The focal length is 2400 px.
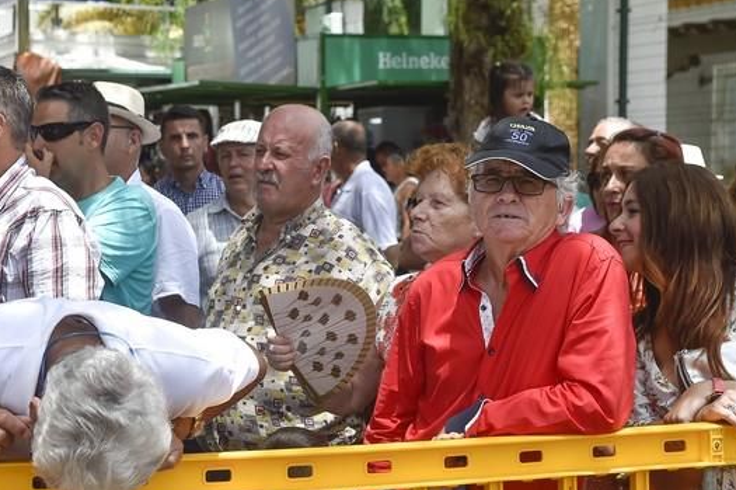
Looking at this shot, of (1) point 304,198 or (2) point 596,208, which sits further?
(2) point 596,208

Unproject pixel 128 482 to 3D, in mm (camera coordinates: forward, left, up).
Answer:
(4716, 471, -466)

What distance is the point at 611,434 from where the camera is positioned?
564 centimetres

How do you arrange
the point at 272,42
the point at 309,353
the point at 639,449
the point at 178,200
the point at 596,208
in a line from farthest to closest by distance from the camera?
the point at 272,42 → the point at 178,200 → the point at 596,208 → the point at 309,353 → the point at 639,449

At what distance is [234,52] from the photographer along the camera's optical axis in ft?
72.6

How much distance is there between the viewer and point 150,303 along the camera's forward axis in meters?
8.06

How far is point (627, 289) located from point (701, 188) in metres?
0.81

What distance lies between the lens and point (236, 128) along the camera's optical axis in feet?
38.3

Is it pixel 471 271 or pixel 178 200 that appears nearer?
pixel 471 271

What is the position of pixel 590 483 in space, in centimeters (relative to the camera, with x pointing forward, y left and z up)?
(650, -60, -64)

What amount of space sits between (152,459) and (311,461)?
24.2 inches

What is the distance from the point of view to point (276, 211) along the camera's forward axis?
26.8ft

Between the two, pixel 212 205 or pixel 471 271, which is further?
pixel 212 205

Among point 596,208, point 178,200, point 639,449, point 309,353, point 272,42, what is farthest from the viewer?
point 272,42

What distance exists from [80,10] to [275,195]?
2421 centimetres

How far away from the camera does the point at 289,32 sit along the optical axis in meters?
22.0

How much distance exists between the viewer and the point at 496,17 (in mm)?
18930

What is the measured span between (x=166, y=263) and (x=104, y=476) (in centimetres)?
421

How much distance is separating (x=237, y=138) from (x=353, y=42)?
10623mm

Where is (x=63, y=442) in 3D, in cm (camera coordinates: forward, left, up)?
(465, 59, -38)

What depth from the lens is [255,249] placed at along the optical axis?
832 centimetres

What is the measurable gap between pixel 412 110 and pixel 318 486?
64.1ft

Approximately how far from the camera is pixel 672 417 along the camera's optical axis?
19.8ft
